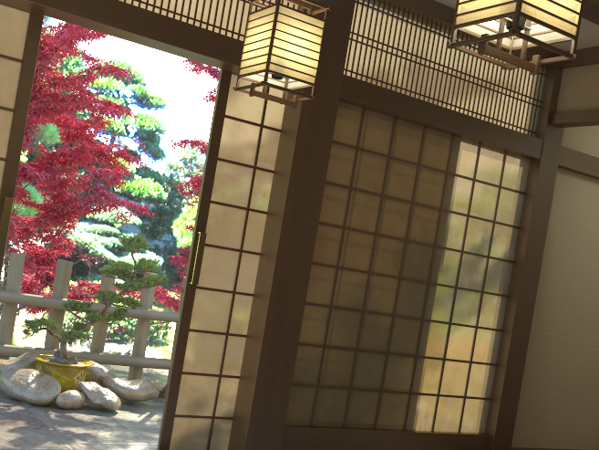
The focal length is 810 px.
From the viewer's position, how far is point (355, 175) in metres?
5.07

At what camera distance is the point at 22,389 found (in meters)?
5.72

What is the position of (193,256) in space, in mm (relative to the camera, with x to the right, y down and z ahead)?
(-605, 183, 4605)

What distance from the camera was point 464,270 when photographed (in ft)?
18.4

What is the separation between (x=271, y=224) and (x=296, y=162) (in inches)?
15.6

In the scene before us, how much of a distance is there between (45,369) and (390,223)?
9.46 feet

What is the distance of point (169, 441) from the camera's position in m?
4.57

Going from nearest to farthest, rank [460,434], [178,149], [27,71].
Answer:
1. [27,71]
2. [460,434]
3. [178,149]

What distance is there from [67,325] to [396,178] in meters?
6.57

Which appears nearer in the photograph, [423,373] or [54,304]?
[423,373]

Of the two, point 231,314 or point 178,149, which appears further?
point 178,149

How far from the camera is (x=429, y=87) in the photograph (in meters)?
5.37

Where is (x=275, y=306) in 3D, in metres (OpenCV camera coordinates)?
(-0.14, 0.47, 4.69)

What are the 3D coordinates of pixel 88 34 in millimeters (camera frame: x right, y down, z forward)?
(-1595, -1441, 6143)

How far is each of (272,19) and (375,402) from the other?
3.04 m

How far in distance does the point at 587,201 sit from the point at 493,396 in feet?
5.51

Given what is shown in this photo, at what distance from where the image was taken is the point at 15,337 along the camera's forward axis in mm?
10136

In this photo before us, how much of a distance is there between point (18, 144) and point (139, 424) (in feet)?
8.02

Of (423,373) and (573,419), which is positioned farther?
(573,419)

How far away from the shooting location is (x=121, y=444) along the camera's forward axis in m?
5.04

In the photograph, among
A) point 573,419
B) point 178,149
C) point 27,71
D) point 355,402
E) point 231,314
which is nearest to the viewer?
point 27,71

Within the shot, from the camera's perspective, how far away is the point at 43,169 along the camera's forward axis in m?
7.49

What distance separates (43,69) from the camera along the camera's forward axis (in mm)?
6238
